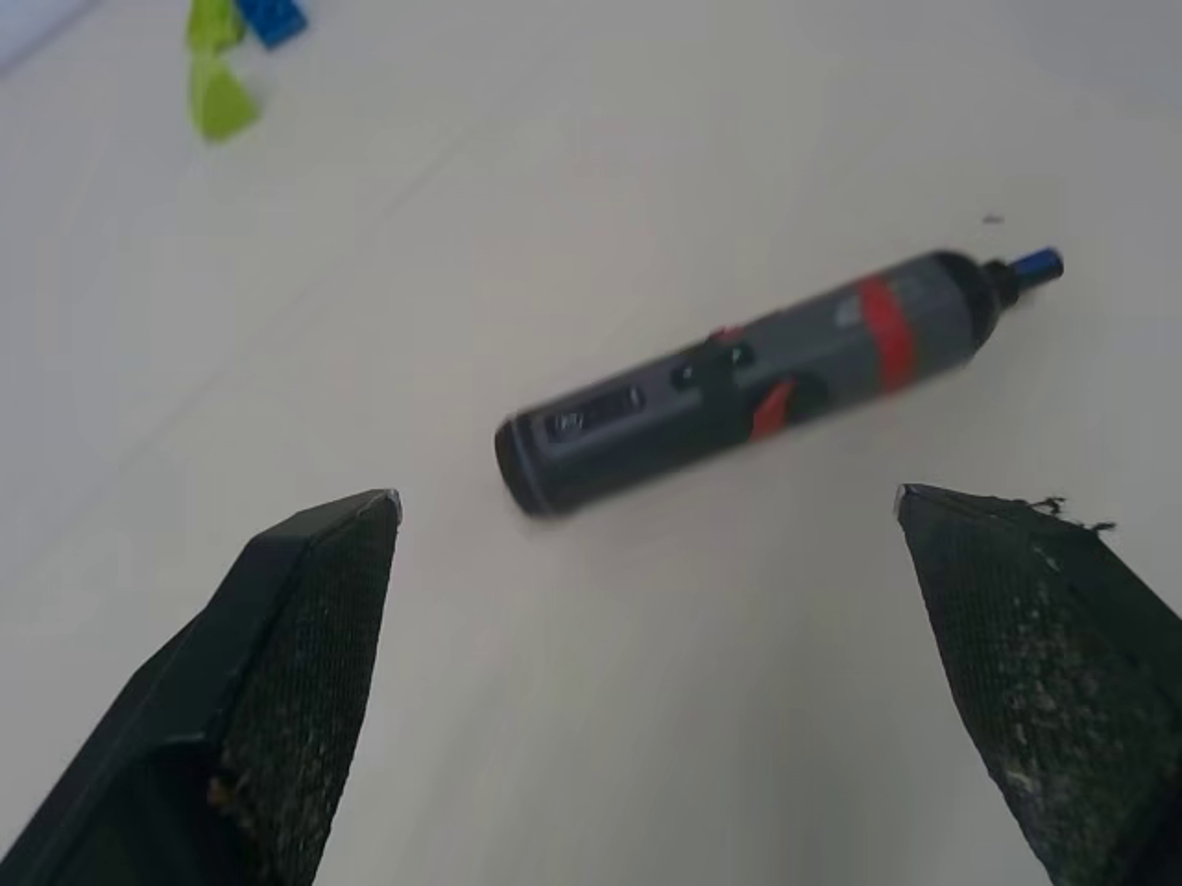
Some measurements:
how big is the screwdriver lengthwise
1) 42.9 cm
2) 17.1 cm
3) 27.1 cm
2

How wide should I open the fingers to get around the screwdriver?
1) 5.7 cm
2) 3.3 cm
2

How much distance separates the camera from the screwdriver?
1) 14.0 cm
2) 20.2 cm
2

